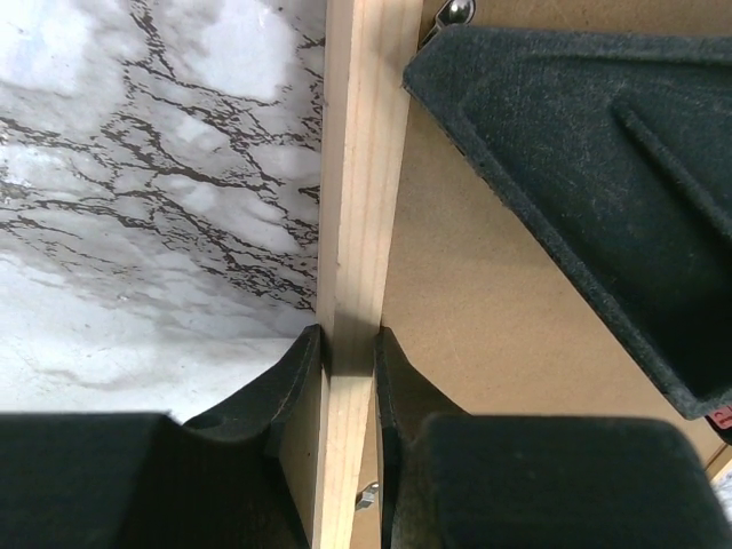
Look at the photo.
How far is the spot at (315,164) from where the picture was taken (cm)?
Looks like 12.0 cm.
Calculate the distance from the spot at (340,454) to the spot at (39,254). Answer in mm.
113 mm
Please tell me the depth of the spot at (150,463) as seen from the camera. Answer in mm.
I'd say 33 mm.
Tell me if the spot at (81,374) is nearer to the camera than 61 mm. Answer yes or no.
No.
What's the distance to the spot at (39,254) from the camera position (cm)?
11.1 cm from the camera.
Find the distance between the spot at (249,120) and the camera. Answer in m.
0.109 m, roughly.
